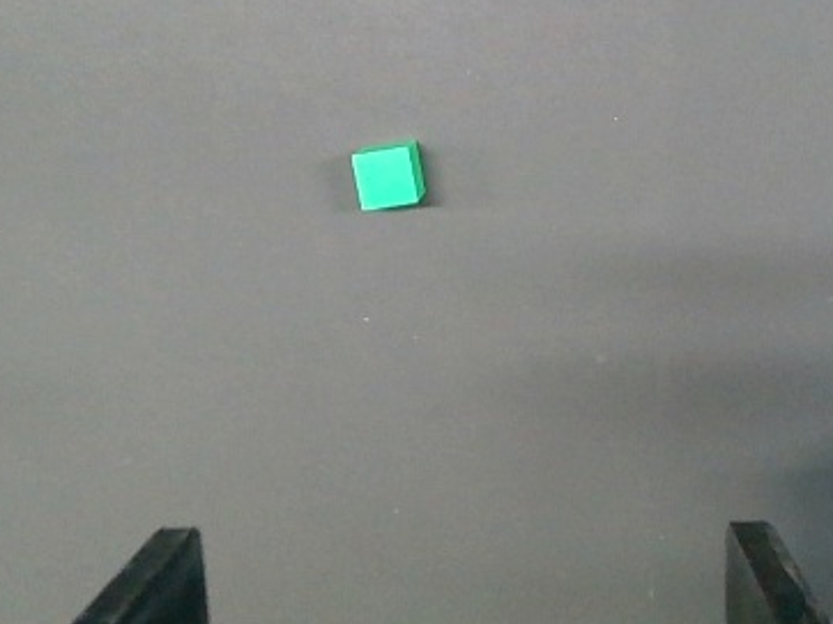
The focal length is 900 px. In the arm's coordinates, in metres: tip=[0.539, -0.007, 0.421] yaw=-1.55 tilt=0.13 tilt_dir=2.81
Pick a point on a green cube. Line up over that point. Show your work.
Green cube: at (387, 169)
Spot straight below the gripper: (537, 205)
Error right in the picture ~ -0.092 m
Error up in the picture ~ 0.028 m
Picture right, in the arm's axes = (cos(yaw), sin(yaw)) = (cos(-1.55), sin(-1.55)) = (0.021, -1.000)
Picture up, in the arm's axes = (-sin(yaw), cos(yaw)) = (1.000, 0.021)
Move = error right * picture right + error up * picture up = -0.092 * (0.021, -1.000) + 0.028 * (1.000, 0.021) = (0.026, 0.093) m
Target = tip + move = (0.539, -0.007) + (0.026, 0.093) = (0.565, 0.086) m
Length of the move = sqrt(0.026**2 + 0.093**2) = 0.097 m
Lined up to begin with (within 0.02 m)? 0.097 >= 0.02, so no
